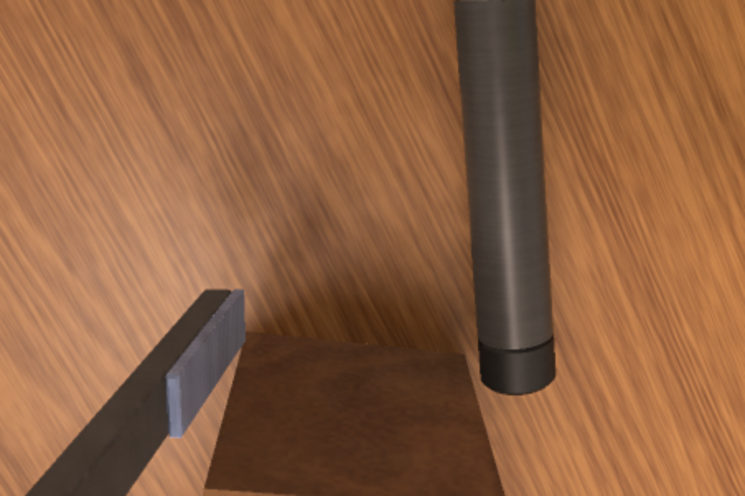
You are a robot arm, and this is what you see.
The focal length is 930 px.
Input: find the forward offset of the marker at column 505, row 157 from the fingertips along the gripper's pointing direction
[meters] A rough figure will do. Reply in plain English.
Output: In the pointing direction, the distance still to close between the jaws and the marker at column 505, row 157 is 0.02 m.
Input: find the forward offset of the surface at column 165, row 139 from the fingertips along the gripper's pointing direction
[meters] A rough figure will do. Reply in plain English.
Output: In the pointing direction, the distance still to close between the jaws and the surface at column 165, row 139 is 0.03 m.
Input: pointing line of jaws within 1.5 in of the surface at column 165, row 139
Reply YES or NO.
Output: NO
